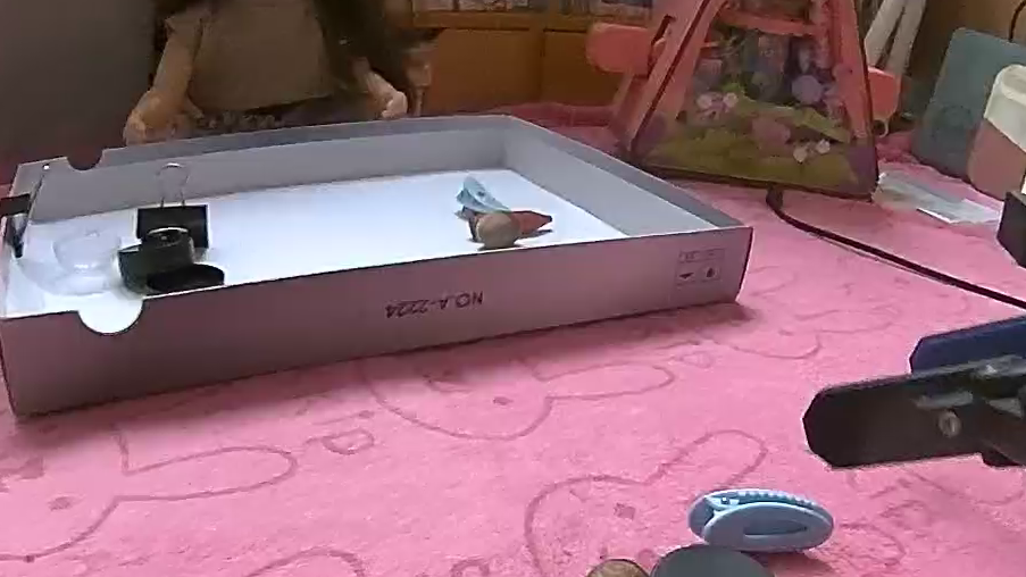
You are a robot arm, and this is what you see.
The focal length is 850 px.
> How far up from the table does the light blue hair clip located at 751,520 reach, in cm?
Roughly 1.6 centimetres
